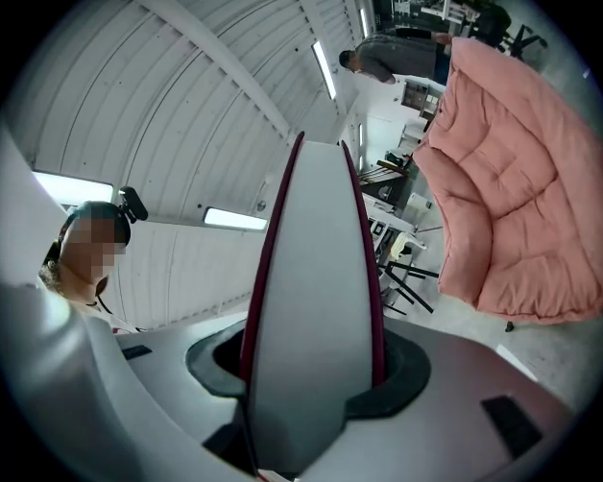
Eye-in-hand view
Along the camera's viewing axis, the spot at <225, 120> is 1.43 m out.
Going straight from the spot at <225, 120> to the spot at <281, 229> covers 2.29 m.
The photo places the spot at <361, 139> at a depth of 4.91 m.
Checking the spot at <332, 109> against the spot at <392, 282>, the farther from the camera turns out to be the spot at <332, 109>.
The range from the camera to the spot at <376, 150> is 5.19 m.
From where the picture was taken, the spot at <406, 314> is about 1.48 m away.
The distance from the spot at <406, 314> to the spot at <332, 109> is 4.87 m.
